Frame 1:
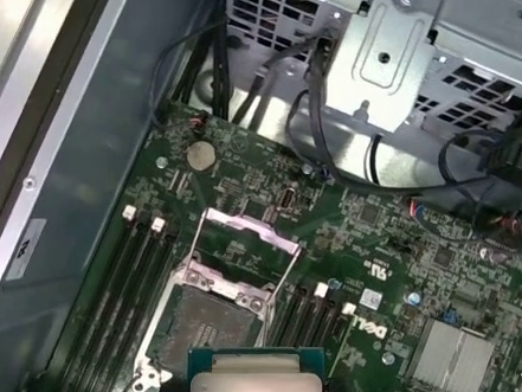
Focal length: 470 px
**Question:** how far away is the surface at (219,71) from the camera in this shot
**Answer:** approximately 34.2 centimetres

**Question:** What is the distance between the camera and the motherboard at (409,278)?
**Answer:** approximately 32.8 centimetres

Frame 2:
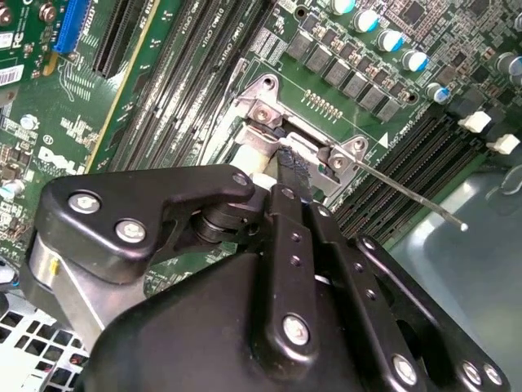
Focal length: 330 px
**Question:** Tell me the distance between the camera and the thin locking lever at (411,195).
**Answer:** approximately 12.4 centimetres

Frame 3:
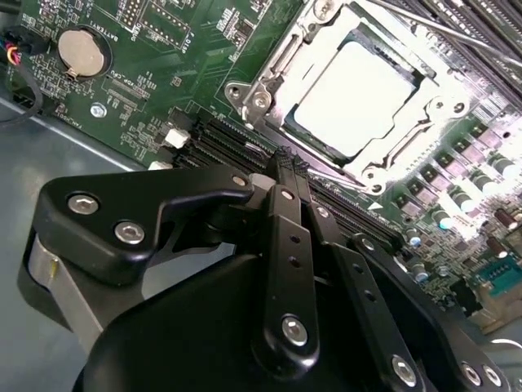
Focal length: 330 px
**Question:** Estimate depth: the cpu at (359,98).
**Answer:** approximately 14.7 centimetres

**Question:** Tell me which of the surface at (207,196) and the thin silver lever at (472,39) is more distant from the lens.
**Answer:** the thin silver lever at (472,39)

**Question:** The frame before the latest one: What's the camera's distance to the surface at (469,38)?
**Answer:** approximately 14.0 centimetres

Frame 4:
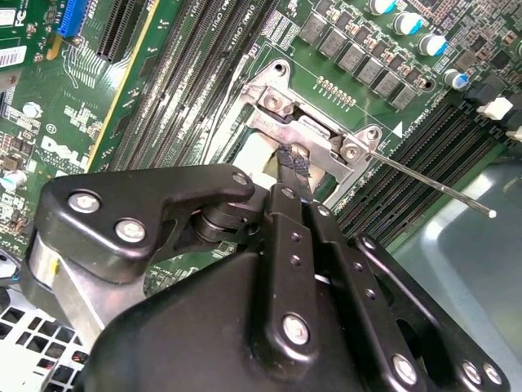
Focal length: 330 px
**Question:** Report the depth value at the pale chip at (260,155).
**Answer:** approximately 16.0 centimetres

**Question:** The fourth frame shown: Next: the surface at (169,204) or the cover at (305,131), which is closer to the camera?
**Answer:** the surface at (169,204)

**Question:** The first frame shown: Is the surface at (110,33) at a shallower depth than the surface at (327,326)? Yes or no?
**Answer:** yes

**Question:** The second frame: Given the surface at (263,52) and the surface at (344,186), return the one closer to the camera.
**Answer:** the surface at (263,52)

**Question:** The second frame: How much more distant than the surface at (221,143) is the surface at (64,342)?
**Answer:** approximately 8.6 centimetres

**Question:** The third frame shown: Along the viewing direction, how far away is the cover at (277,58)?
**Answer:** approximately 14.2 centimetres

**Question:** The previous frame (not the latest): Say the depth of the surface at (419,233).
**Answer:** approximately 19.7 centimetres

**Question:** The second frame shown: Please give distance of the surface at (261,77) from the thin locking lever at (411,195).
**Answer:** approximately 8.3 centimetres

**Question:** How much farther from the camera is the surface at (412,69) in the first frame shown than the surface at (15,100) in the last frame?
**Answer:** 9.8 centimetres

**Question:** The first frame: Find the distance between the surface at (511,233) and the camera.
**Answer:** approximately 33.1 centimetres

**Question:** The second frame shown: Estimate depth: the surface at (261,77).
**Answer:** approximately 15.0 centimetres

